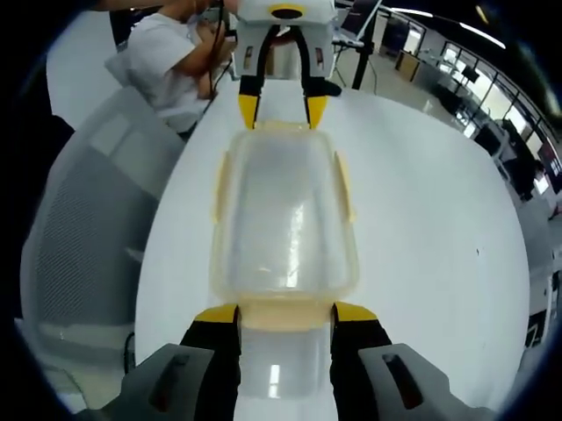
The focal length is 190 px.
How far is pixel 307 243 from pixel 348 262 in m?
0.05

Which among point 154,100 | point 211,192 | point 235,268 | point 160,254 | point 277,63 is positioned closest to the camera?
point 235,268

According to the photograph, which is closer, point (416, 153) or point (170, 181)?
point (170, 181)

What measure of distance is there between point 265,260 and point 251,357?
0.12m

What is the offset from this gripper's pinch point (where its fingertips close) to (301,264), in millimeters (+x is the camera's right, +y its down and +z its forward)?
(6, -8, 52)

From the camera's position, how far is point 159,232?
0.725ft

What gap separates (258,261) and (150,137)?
0.33 meters

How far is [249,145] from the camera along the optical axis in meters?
0.23

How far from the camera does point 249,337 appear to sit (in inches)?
6.79

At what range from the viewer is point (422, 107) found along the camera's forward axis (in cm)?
211.0

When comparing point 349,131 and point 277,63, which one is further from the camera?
point 277,63

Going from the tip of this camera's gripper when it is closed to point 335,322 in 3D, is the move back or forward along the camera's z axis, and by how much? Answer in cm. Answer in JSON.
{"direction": "back", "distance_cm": 4.4}

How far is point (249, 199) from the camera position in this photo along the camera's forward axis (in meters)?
0.20

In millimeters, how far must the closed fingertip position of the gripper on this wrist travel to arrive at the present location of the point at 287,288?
43

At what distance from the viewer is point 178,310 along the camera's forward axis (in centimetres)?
17.8

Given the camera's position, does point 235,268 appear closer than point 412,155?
Yes

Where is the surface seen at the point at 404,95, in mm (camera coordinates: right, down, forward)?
(2084, -2114, 2201)

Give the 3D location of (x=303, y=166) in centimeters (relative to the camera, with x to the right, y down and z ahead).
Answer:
(2.3, -6.2, 22.1)

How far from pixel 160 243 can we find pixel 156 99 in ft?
2.29

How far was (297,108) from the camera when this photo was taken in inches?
14.15

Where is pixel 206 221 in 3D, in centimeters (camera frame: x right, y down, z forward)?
(-10.3, 0.6, 23.2)

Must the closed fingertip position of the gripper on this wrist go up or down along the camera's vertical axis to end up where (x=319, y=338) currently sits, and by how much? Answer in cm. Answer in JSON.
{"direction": "down", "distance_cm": 8.2}

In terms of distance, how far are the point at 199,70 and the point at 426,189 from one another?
83.1cm

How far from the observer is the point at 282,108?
356mm

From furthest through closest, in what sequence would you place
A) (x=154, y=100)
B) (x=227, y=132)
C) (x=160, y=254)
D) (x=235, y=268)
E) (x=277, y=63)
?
(x=277, y=63) > (x=154, y=100) > (x=227, y=132) > (x=160, y=254) > (x=235, y=268)

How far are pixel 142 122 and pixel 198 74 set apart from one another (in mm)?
470

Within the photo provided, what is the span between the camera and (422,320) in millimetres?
176
